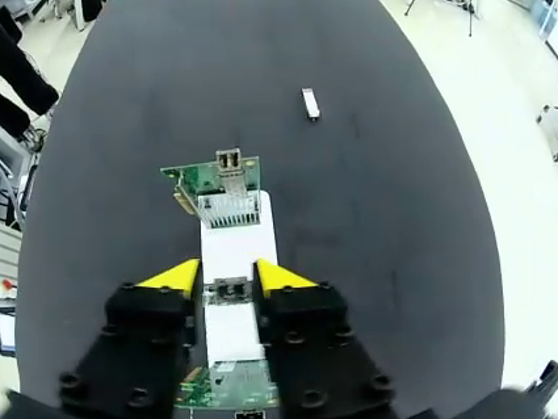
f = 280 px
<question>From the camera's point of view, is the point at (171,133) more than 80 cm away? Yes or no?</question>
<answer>no</answer>
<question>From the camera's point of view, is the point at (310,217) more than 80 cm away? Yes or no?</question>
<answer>no</answer>
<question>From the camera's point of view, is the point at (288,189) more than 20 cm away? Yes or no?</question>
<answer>yes</answer>
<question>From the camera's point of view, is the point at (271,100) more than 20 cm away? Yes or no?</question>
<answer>yes</answer>
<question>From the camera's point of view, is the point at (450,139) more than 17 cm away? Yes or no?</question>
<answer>yes</answer>
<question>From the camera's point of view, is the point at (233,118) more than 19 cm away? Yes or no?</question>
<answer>yes</answer>
